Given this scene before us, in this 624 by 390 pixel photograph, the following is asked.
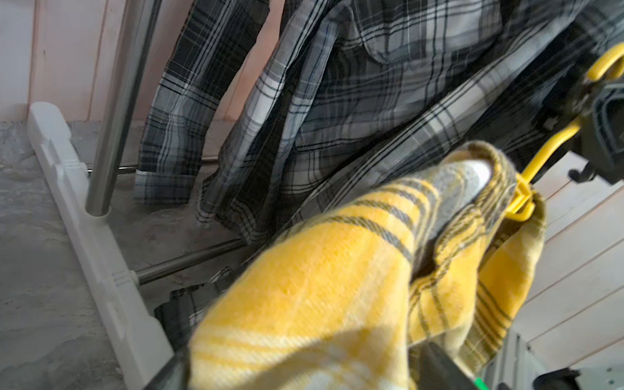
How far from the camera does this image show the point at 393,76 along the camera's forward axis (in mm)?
314

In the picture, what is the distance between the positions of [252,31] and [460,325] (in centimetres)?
42.6

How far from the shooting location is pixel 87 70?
0.45 meters

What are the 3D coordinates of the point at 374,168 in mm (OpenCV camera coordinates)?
(58, -24, 297)

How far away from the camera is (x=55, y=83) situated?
1.424 ft

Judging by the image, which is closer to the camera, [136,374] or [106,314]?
[136,374]

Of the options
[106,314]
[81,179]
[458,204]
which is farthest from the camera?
[81,179]

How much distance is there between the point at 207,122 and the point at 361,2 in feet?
0.93

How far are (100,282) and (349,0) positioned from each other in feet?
1.14

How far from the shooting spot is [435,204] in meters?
0.12

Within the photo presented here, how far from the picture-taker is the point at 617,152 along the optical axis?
0.717 feet

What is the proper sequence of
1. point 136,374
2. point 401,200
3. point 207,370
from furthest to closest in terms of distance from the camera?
point 136,374 > point 401,200 > point 207,370

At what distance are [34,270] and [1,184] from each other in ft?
0.39

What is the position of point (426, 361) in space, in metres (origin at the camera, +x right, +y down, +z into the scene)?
(0.030, 0.041, 0.086)

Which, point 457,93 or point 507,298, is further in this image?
point 457,93

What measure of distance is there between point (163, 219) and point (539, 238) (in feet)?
1.42

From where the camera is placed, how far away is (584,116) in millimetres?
216

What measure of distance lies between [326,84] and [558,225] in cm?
67.0

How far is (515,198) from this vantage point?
187mm

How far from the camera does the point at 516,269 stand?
221mm

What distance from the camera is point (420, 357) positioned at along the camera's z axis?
90mm

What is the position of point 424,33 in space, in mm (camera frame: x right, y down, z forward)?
(101, -137, 279)

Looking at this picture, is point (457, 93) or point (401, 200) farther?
point (457, 93)
